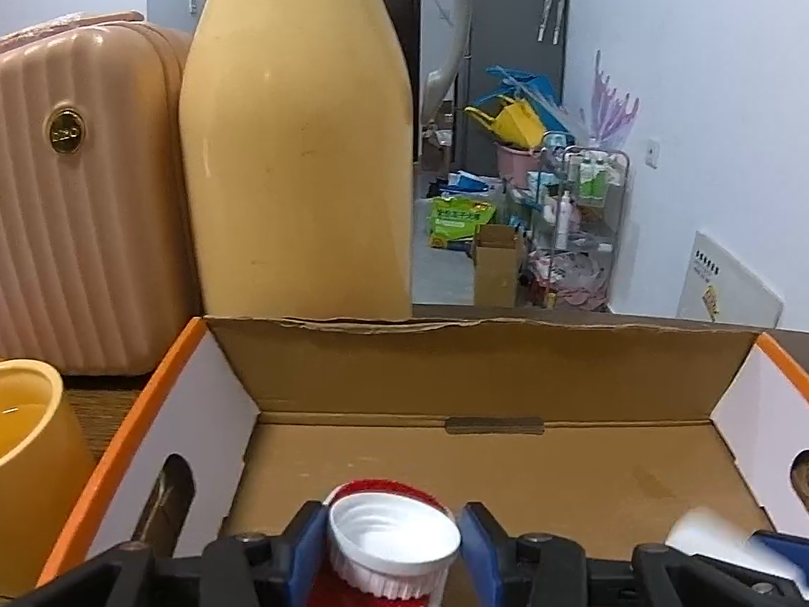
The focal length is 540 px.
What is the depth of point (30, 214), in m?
0.255
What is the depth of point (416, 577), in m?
0.136
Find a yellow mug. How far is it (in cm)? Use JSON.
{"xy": [22, 465], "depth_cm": 17.4}
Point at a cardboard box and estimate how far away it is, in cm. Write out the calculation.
Pixel: (498, 249)
Opposite edges: (474, 266), (520, 266)
Span in pixels = 520 - 474 = 46 px
True span ≈ 17.6 cm
Depth = focal length × true span / span in pixels = 540 × 17.6 / 46 = 206.6 cm
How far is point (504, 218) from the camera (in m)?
2.407
